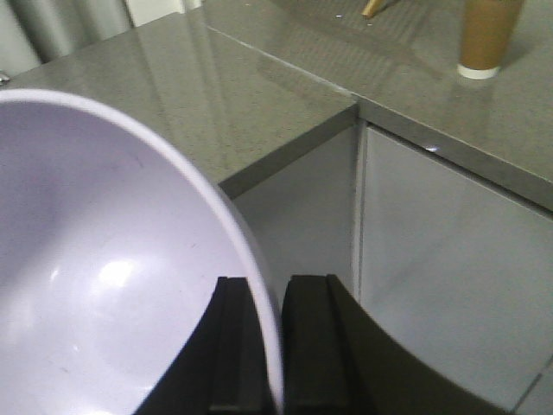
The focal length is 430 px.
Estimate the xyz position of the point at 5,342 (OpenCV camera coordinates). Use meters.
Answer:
(-0.096, 0.051, 0.152)

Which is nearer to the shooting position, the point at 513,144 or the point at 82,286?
the point at 82,286

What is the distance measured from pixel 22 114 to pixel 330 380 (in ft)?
0.340

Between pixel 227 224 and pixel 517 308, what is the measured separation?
71.4 centimetres

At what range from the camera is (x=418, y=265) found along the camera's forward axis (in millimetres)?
799

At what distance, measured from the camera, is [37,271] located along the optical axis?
15.8 centimetres

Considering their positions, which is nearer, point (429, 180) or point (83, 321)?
point (83, 321)

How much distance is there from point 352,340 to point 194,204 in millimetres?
70

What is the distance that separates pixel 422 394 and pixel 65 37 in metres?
1.106

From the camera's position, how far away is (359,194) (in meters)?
0.804

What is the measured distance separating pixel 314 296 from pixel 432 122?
0.574 metres

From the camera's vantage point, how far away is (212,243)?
0.457ft

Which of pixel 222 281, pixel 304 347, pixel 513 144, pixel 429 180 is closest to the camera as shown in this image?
pixel 304 347

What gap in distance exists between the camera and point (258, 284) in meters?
0.097

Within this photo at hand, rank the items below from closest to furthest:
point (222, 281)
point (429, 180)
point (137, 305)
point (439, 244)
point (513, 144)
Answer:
point (222, 281) < point (137, 305) < point (513, 144) < point (429, 180) < point (439, 244)

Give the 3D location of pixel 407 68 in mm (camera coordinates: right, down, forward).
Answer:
(221, -220, 736)

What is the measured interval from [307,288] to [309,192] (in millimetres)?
617

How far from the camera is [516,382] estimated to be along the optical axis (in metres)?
0.780

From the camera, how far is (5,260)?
15.2 cm

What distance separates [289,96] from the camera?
72.6cm

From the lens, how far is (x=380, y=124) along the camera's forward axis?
687 mm

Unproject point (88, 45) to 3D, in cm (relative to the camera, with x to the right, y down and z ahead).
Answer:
(-44.5, -35.7, 101.1)

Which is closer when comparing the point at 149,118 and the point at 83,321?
the point at 83,321
